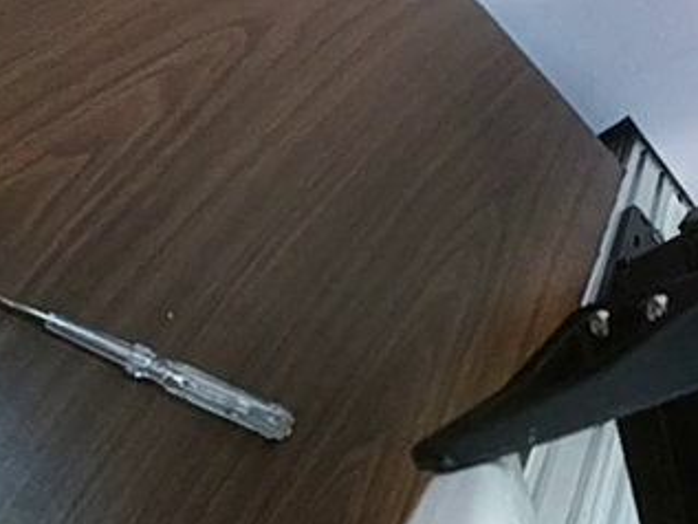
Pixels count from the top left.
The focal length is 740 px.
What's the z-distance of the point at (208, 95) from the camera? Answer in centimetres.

Approximately 37.6 centimetres.

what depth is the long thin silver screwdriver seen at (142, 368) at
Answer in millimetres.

Approximately 283 millimetres.

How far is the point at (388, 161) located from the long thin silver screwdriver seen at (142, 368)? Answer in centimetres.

Approximately 21.0 centimetres.

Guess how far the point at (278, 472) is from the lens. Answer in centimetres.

Approximately 30.1 centimetres.

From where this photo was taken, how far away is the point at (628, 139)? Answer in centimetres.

Approximately 65.6 centimetres.

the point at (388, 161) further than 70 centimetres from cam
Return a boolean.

False

